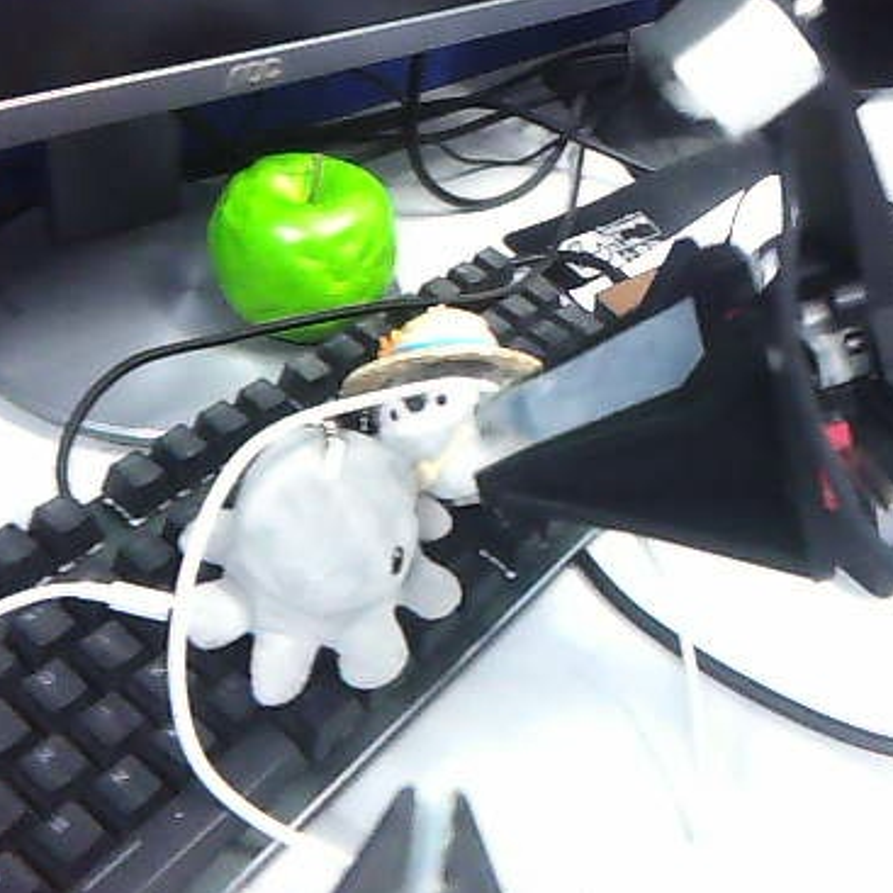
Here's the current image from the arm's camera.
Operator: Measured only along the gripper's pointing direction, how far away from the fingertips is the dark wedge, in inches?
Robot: about 6.8 in
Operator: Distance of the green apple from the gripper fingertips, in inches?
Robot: about 15.1 in
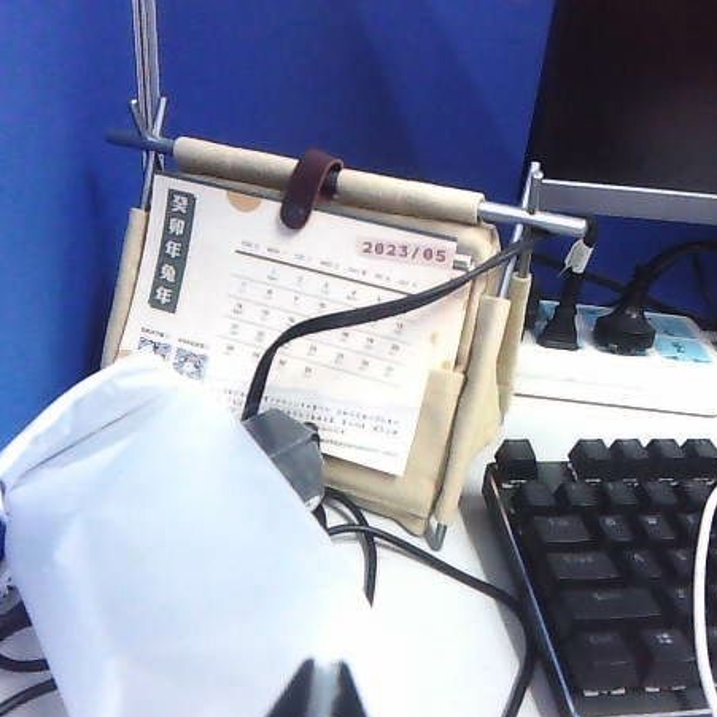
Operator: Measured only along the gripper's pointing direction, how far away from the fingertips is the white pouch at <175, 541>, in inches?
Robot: about 5.0 in
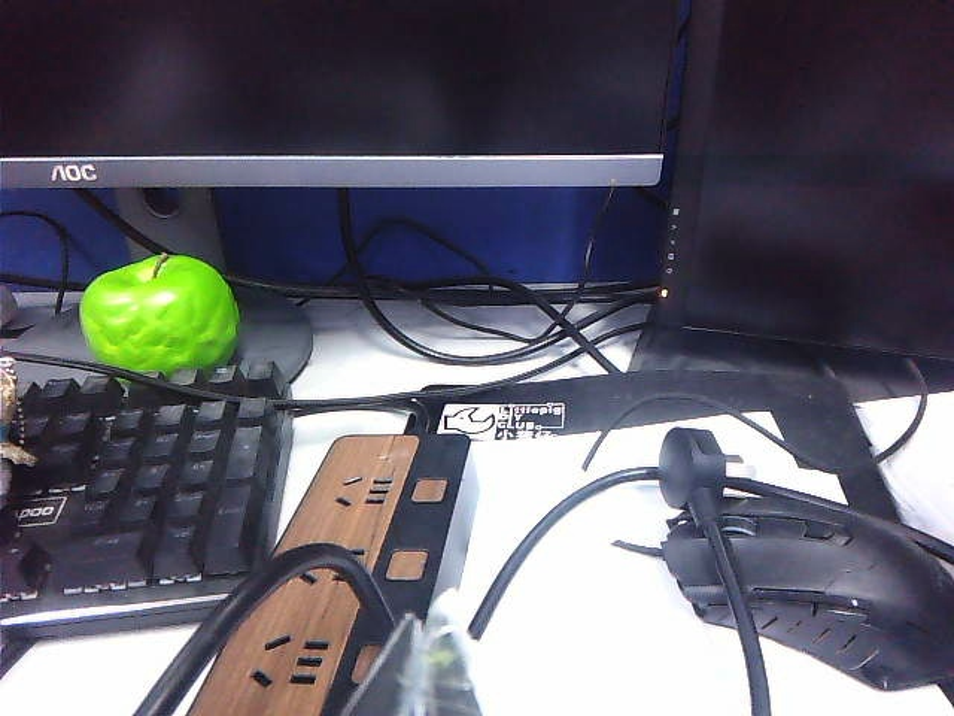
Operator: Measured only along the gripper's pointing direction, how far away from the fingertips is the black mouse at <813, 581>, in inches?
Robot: about 4.5 in
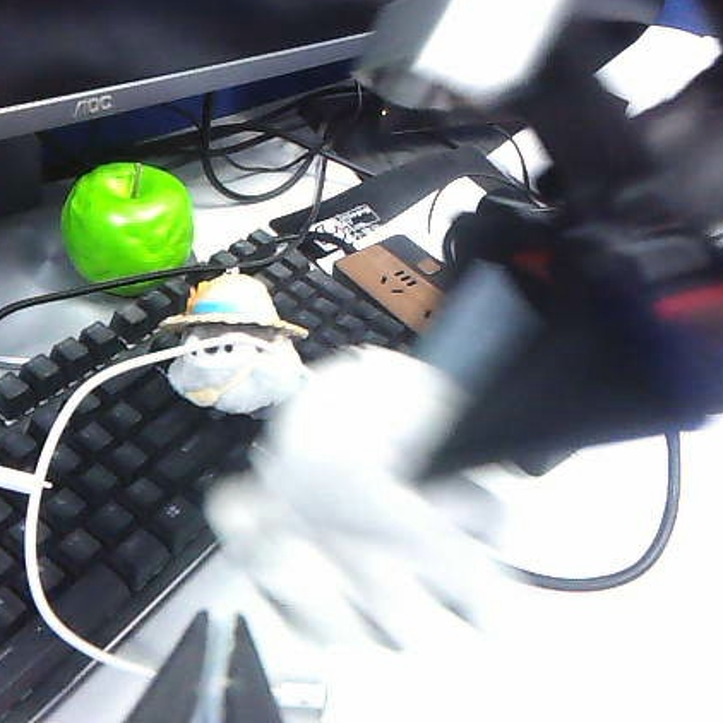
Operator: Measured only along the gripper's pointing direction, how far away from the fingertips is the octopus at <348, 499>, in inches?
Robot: about 3.4 in
